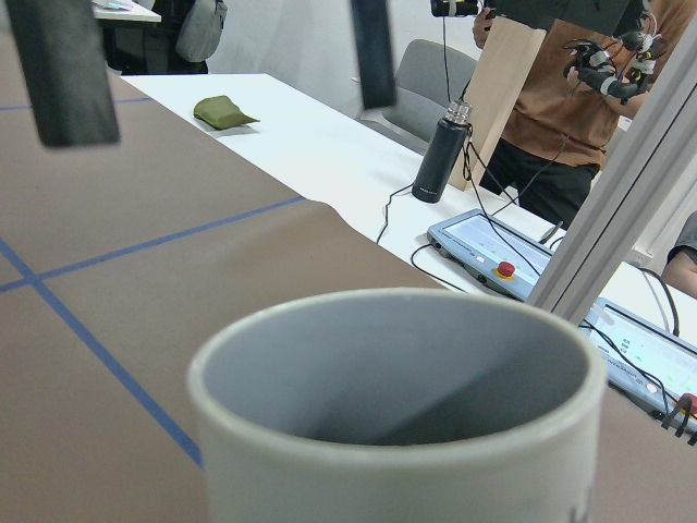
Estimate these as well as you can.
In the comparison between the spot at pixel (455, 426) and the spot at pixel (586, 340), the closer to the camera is the spot at pixel (586, 340).
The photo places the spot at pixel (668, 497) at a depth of 482 mm.
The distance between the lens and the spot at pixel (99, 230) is 588 mm.
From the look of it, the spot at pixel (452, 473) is 94 mm from the camera.
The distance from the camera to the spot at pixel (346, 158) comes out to 1246 mm.
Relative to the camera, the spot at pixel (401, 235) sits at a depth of 996 mm.
